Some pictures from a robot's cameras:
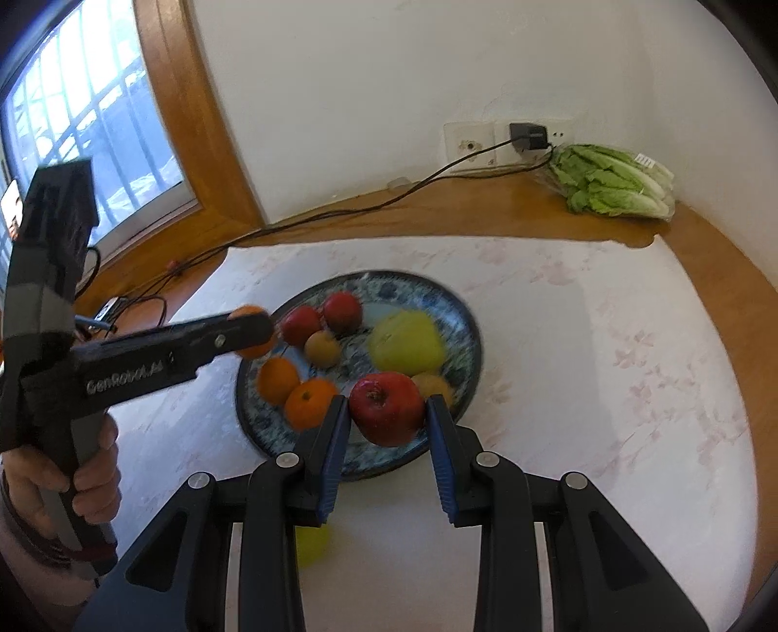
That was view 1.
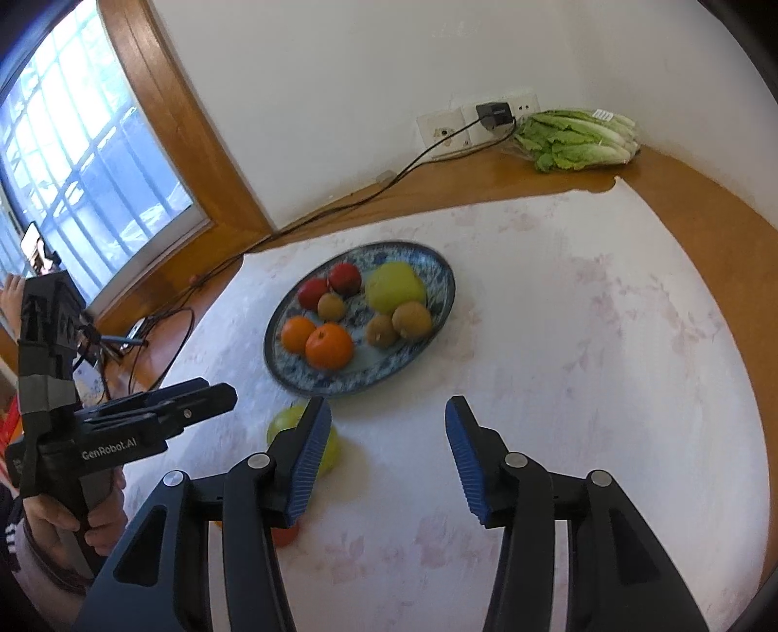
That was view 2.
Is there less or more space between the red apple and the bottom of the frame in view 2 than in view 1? more
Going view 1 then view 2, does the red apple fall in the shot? no
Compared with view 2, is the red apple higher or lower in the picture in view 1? lower
